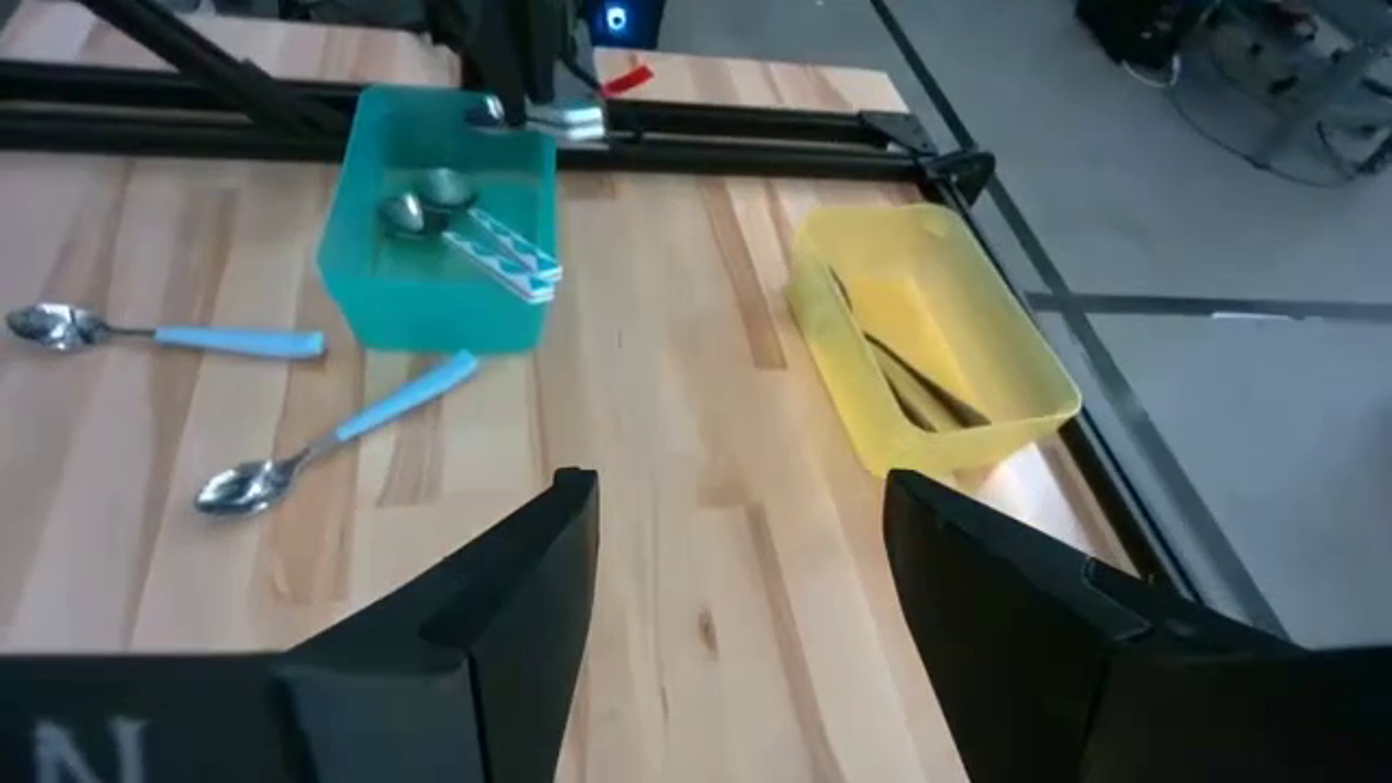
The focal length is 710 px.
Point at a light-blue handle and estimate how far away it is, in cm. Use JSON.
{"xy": [451, 373], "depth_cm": 41.4}
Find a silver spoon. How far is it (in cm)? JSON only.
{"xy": [244, 490], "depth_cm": 34.9}
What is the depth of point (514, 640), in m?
0.066
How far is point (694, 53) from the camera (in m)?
2.340
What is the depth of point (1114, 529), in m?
0.446
